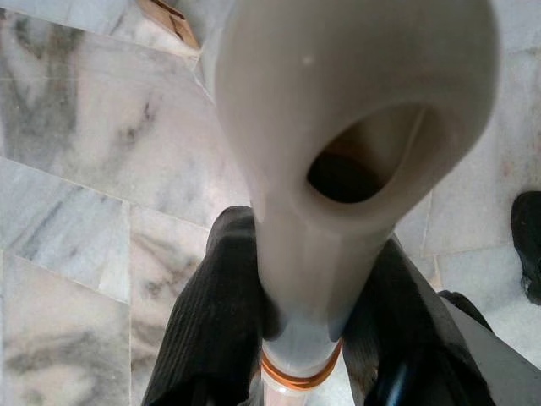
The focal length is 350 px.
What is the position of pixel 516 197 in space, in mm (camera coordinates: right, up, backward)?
(430, 9, -605)

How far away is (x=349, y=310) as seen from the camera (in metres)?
0.070

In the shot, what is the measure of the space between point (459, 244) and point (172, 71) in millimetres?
656

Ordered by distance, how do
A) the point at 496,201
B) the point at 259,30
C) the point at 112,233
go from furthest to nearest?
the point at 112,233 → the point at 496,201 → the point at 259,30

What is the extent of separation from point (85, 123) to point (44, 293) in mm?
406

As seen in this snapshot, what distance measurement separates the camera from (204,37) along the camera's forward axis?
2.294ft

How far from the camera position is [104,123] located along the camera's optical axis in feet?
2.459

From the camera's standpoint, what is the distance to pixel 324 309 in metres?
0.065

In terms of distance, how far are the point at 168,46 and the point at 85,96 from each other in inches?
8.69

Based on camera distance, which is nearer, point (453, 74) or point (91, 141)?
point (453, 74)

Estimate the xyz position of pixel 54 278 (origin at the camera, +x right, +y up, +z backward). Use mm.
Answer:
(-503, -175, -788)

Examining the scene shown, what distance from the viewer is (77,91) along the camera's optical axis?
0.761 m

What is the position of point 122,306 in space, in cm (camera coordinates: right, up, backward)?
(-33.2, -22.9, -75.7)

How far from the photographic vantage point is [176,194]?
0.722m

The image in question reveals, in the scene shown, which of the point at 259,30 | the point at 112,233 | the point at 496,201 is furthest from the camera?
the point at 112,233

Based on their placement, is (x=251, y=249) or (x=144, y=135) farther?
(x=144, y=135)

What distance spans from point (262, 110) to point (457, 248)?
0.660 metres

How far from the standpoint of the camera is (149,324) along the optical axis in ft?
2.450

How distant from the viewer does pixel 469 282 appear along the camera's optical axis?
24.47 inches

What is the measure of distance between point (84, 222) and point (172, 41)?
17.27 inches

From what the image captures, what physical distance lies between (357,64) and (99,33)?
86.4 cm

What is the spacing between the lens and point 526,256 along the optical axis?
59.3cm
